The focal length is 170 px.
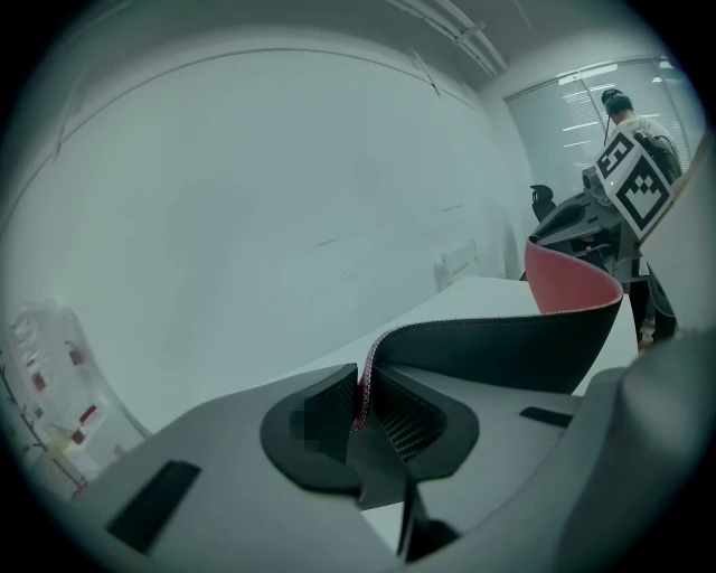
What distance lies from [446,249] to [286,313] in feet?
2.791

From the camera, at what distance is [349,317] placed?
63.4 centimetres

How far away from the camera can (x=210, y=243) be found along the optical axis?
1.326 feet

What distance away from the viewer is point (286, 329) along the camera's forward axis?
532 mm

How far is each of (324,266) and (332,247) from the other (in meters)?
0.074

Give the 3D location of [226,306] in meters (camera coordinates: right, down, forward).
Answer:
(-0.411, 0.069, 0.441)

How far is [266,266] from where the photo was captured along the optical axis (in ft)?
1.610

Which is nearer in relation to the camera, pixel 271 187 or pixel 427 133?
pixel 271 187

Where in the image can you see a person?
[621, 113]

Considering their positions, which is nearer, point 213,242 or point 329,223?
point 213,242

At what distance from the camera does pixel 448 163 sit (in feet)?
2.760

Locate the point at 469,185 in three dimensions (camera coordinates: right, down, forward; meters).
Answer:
(0.760, -0.687, 0.954)

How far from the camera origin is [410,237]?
2.429 feet

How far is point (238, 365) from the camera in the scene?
1.517 feet

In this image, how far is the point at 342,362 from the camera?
0.393 m

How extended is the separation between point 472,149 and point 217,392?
6.848ft

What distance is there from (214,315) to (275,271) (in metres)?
0.242

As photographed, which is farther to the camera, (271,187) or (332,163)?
(332,163)
